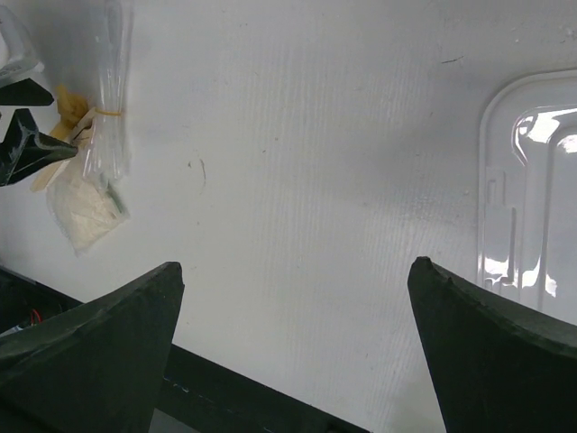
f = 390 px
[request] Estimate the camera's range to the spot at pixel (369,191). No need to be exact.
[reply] Its depth is about 31cm.
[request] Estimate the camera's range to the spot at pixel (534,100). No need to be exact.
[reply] Its depth is about 23cm.
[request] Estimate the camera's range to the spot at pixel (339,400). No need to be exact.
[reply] Its depth is about 39cm.
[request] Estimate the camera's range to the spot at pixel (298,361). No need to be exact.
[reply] Its depth is about 40cm.
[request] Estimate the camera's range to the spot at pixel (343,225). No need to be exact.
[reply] Its depth is about 33cm.
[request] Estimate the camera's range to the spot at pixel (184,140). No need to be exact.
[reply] Its depth is about 38cm.
